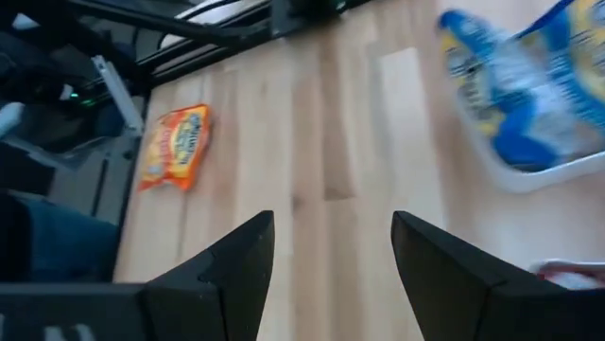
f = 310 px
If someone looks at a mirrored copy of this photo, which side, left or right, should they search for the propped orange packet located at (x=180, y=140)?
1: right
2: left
1: right
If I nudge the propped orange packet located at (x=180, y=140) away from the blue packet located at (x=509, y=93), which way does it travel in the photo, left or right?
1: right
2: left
2: left
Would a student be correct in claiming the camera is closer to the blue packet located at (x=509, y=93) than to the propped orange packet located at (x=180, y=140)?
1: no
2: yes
2: yes
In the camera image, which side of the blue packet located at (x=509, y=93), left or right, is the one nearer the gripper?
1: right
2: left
2: left
